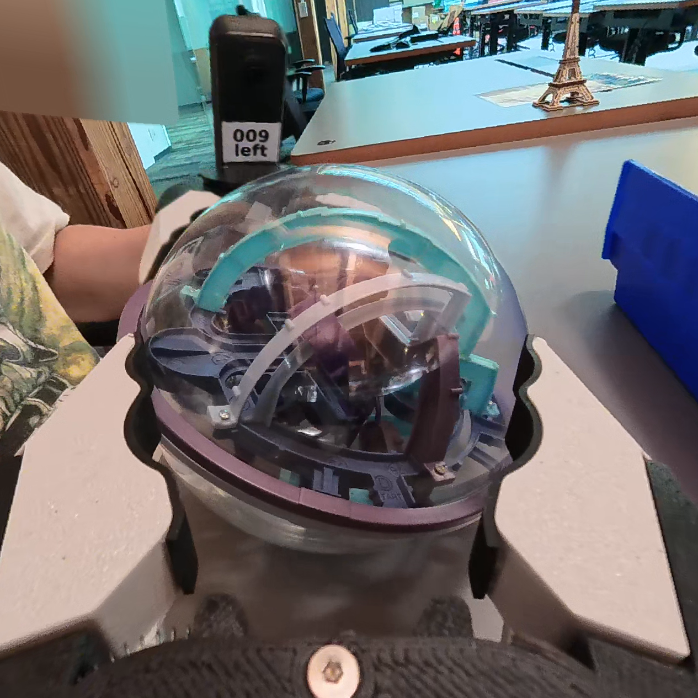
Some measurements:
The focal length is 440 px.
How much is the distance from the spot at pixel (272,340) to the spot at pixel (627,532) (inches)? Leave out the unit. 3.3
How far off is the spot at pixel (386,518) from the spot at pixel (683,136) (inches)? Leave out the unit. 32.0
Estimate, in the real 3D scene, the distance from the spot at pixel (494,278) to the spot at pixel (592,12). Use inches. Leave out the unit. 176.7
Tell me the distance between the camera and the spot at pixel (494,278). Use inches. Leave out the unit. 5.5
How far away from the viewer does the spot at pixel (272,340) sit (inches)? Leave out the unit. 4.5
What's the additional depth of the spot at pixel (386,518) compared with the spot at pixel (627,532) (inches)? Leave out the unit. 1.4
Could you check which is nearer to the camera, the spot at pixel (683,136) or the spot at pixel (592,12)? spot at pixel (683,136)
